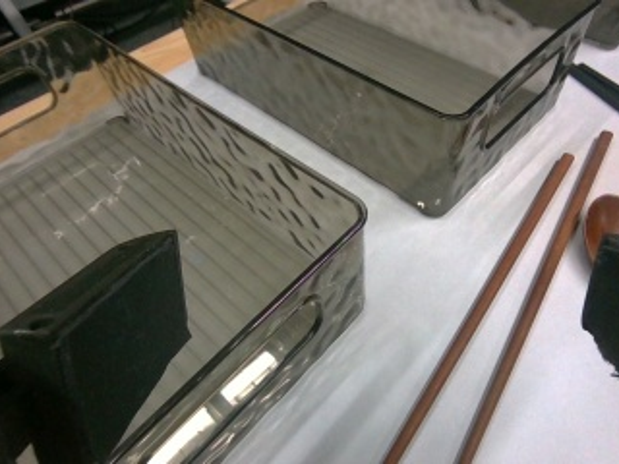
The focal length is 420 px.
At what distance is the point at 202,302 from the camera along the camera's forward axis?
234 millimetres

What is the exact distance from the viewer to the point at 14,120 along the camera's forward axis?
31.9 centimetres

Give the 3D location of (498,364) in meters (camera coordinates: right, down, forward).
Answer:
(0.091, 0.064, 0.195)

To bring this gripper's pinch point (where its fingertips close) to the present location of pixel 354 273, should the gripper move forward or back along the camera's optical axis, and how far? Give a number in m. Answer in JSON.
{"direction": "forward", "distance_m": 0.069}

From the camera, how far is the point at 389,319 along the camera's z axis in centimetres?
21.6

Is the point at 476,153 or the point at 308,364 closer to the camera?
the point at 308,364

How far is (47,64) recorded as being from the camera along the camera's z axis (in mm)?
291

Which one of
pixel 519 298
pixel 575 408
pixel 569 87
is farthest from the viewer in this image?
pixel 569 87

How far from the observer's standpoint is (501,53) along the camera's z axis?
0.308 metres

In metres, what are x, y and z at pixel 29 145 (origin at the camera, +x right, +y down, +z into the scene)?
(-0.197, -0.061, 0.314)

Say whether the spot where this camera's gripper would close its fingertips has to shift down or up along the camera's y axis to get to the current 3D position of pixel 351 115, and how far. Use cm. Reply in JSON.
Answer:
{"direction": "up", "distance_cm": 7.6}

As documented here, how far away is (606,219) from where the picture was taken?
21.5cm

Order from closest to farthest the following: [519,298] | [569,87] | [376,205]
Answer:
[519,298] → [376,205] → [569,87]

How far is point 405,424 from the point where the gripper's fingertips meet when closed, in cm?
10.7

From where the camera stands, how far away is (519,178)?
10.23 inches

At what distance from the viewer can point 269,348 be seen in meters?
0.175

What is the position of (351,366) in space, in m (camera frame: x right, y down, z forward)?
(0.021, 0.066, 0.205)

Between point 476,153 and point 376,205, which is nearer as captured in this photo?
point 476,153

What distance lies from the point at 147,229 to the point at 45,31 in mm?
142

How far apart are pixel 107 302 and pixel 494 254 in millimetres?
212

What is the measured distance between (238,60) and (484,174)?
18.9cm

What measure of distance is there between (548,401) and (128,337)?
0.186m

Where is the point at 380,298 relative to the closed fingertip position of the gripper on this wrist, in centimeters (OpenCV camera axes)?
(1.9, 2.8, 11.1)

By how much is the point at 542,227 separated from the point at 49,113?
338 millimetres

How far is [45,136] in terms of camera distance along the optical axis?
317 millimetres

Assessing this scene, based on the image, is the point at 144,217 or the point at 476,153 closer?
the point at 476,153

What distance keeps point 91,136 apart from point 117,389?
309mm
